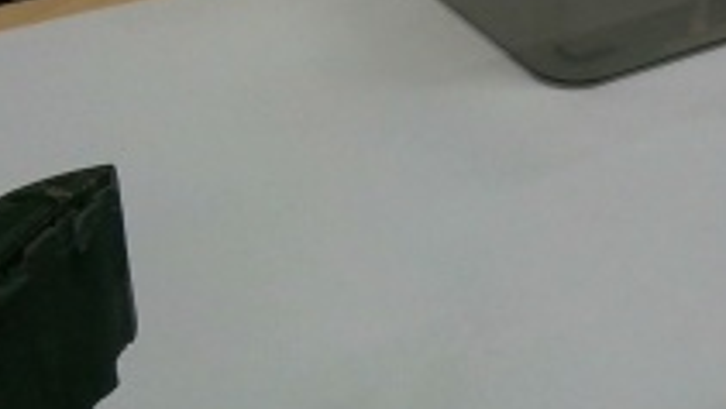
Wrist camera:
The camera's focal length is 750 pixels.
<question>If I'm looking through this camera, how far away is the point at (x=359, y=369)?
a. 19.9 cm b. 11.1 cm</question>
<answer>a</answer>
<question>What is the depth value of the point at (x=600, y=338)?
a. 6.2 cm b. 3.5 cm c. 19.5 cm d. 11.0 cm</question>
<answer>c</answer>
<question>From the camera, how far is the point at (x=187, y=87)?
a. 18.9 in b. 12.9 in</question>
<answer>b</answer>
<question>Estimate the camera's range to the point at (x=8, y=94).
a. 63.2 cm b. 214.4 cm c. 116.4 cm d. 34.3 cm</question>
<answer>d</answer>
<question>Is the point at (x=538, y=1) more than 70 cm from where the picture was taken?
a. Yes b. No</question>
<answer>b</answer>
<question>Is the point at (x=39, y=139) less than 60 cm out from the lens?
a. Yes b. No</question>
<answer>a</answer>
